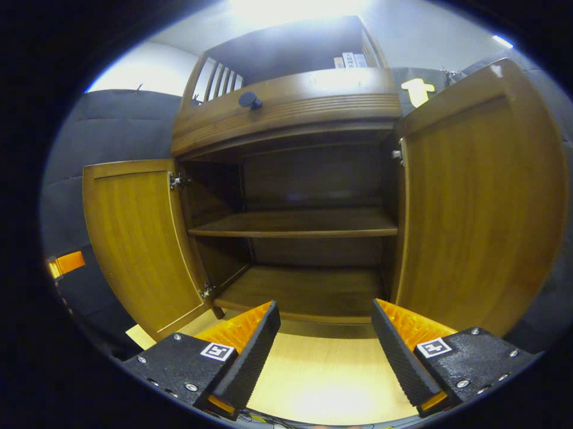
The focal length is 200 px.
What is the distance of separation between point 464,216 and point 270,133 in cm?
35.0

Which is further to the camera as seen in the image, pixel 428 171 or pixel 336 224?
pixel 336 224

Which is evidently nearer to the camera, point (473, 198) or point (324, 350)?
point (473, 198)

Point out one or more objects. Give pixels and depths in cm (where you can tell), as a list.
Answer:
- pale floor (322, 369)
- shoe cabinet (298, 196): 72.4 cm

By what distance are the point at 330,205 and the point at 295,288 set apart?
36.8cm

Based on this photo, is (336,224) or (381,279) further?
(381,279)

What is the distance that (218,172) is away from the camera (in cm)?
63.5

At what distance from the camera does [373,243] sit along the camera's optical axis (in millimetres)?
686

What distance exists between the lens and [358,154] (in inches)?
24.56

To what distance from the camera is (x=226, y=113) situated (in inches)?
14.23

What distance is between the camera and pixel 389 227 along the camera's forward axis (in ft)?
1.078

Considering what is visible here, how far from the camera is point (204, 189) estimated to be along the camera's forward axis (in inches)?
22.41

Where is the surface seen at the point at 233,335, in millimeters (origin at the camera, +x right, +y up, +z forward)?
(-37, -82, 92)

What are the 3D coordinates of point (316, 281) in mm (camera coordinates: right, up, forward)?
(101, -280, 655)

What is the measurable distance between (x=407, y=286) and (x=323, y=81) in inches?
18.54

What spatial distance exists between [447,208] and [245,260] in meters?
0.778

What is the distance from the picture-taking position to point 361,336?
0.418 m

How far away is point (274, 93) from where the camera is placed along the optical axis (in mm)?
319
